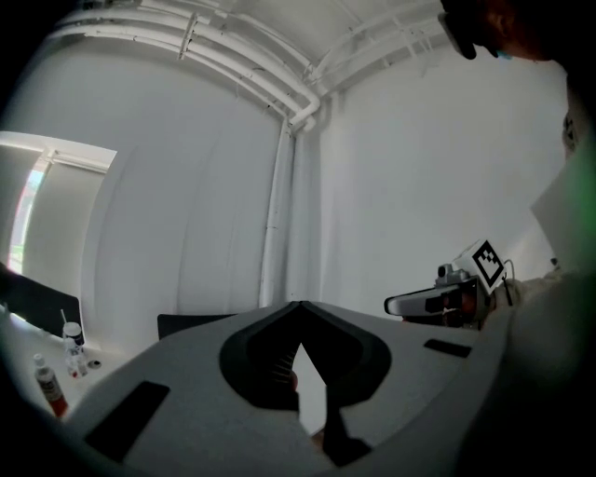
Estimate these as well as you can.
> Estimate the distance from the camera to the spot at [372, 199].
39.5in.
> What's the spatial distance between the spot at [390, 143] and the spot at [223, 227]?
58.3in.
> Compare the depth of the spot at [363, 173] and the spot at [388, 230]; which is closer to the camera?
The spot at [388, 230].
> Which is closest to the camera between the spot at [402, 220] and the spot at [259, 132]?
The spot at [402, 220].
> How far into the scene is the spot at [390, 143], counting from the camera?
37.6in.
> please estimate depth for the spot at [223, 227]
32.6in.
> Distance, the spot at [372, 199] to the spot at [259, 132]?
46.0in.
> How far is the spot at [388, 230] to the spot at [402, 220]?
4.7in.
